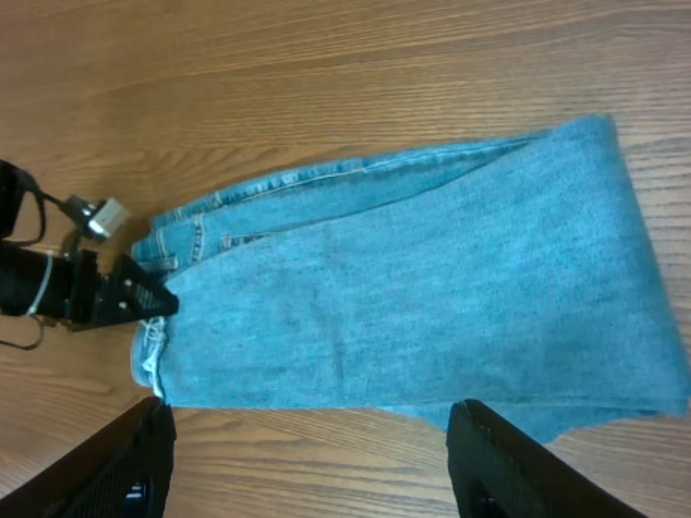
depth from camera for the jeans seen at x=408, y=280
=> 41.1 cm.
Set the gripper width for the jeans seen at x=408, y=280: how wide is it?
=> 22.9 cm.
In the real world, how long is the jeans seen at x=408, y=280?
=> 45.2 cm.
